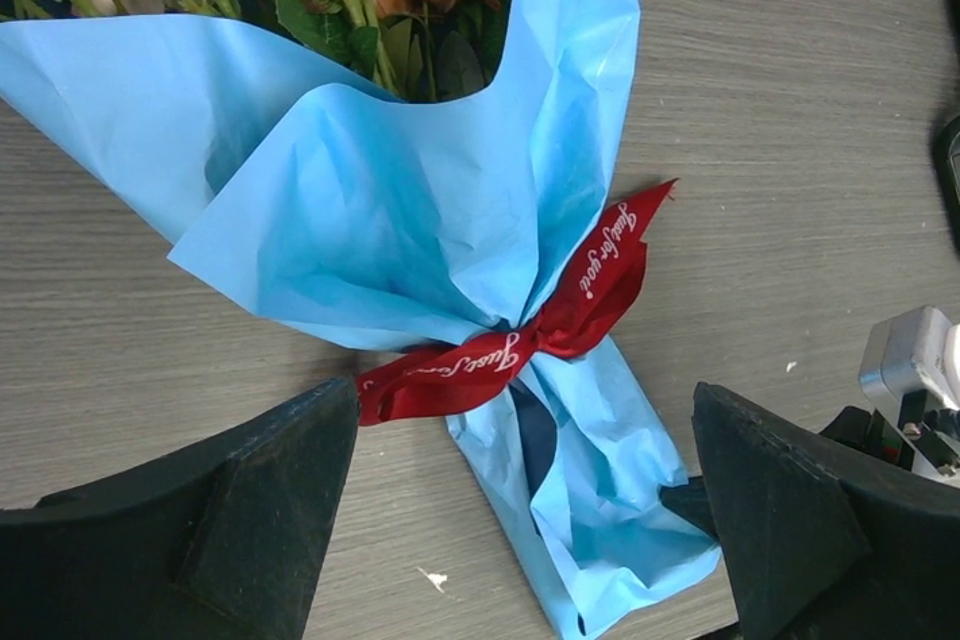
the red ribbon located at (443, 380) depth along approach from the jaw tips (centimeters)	5.2
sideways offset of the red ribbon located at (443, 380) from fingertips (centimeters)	left 3.3
